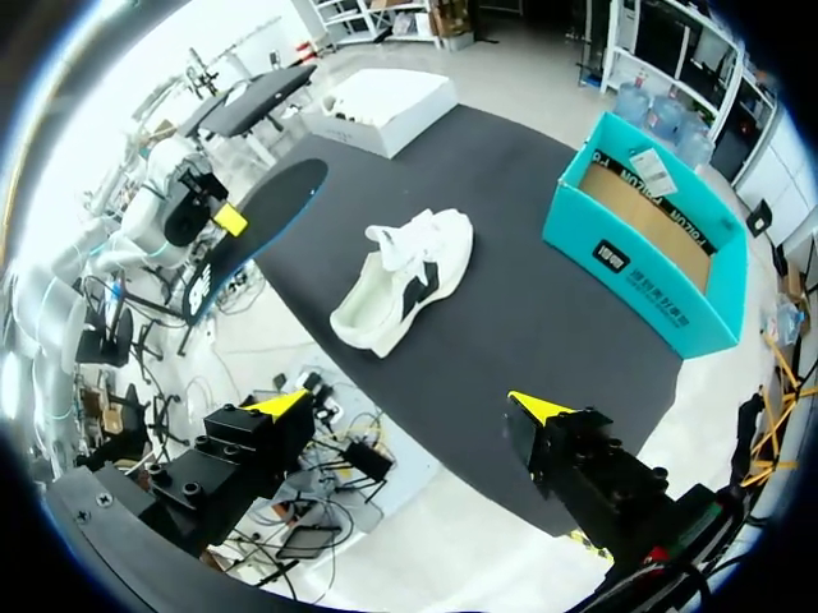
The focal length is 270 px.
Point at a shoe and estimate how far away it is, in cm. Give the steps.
Location: (418, 264)
Edge pixels: (374, 352), (431, 213)
Apparent size = sqrt((431 - 374)**2 + (352 - 213)**2) = 150 px
True size ~ 24.0 cm
Distance from the camera = focal length * true size / apparent size = 270 * 24.0 / 150 = 43.2 cm
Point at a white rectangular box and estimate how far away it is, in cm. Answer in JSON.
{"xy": [381, 107], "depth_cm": 53.8}
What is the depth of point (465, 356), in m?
0.422
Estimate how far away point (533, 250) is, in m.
0.448
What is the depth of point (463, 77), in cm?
190.8
